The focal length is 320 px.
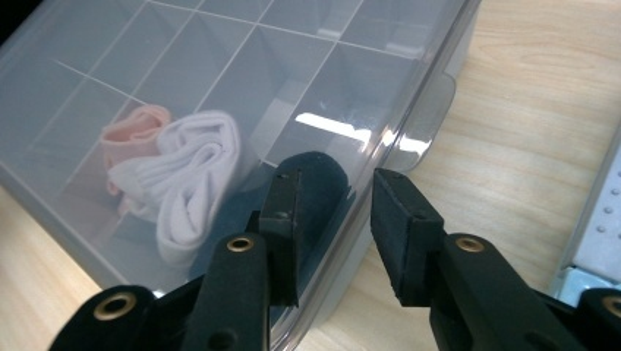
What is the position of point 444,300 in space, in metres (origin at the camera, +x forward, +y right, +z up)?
(0.070, 0.030, -0.028)

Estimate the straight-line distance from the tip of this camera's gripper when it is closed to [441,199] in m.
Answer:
0.098

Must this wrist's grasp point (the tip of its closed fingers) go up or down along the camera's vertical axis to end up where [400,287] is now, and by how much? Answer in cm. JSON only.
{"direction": "down", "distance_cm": 2.1}

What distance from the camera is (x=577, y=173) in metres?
0.166

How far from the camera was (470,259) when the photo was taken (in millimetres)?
67

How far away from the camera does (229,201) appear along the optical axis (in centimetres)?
13.9

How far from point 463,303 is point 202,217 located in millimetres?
97

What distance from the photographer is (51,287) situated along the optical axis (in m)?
0.254

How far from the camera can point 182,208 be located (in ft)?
0.426

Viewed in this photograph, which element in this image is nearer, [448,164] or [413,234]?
[413,234]

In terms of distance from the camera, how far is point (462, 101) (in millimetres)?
202

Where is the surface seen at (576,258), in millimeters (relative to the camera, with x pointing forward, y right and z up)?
(86, 73, -23)

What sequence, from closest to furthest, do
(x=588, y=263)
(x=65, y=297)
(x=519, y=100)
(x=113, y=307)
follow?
(x=113, y=307), (x=588, y=263), (x=519, y=100), (x=65, y=297)

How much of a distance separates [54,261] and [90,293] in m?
0.056

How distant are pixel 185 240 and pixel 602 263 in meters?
0.129

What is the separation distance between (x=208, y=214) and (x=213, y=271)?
0.068m

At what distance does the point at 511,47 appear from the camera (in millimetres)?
206

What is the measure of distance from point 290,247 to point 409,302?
3.2 cm

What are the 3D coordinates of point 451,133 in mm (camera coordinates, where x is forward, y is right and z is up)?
(196, 88, 25)

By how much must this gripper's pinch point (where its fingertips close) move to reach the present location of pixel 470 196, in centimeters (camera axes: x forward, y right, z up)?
(6.6, 8.2, -0.6)

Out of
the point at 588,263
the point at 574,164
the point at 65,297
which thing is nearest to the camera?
the point at 588,263

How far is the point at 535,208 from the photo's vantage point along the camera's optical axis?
0.166m

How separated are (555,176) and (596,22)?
107 millimetres

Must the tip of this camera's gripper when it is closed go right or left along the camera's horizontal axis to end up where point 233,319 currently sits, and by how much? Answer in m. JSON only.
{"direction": "left", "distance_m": 0.021}

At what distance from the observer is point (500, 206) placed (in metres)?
0.172

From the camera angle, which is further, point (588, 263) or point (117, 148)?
point (117, 148)
